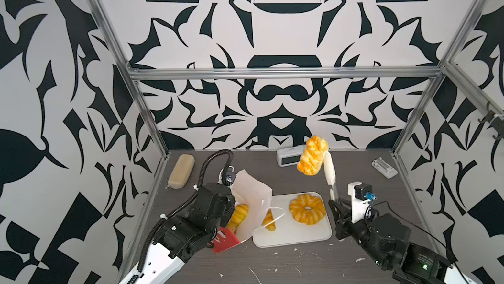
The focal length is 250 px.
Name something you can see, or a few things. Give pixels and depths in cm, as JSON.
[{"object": "small white device", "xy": [379, 164], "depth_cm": 116.2}, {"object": "beige glasses case", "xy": [183, 166], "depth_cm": 111.8}]
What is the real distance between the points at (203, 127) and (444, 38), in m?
1.019
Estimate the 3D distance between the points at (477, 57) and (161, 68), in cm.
111.9
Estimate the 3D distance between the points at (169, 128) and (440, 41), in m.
1.166
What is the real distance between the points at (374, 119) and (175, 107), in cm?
90.5
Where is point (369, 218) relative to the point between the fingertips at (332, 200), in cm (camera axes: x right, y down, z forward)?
7.4, 3.7, -6.5
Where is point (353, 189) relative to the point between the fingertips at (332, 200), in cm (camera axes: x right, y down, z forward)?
1.8, -3.6, -11.4
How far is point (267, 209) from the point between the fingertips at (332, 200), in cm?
20.4
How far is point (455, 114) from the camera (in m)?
0.899
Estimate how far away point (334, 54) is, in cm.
91.8
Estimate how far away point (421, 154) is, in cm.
109.1
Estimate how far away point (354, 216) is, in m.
0.566
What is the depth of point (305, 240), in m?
0.920
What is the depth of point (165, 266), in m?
0.442
